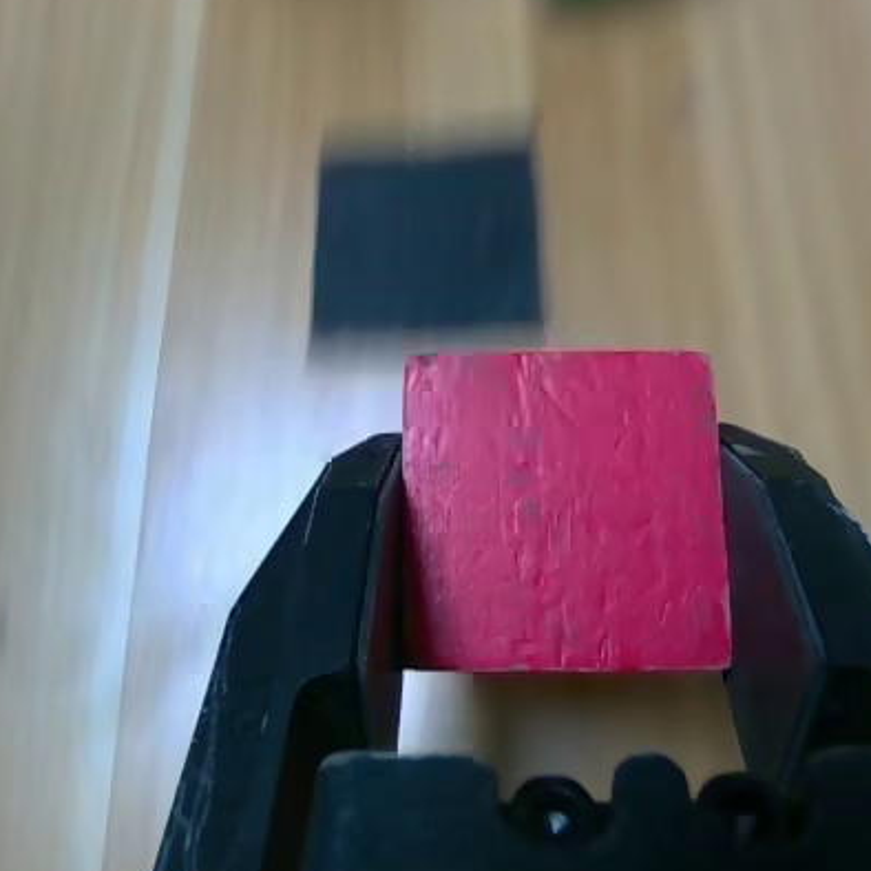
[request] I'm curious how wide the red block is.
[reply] Approximately 4.0 centimeters.
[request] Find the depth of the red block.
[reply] Approximately 11.1 centimeters.
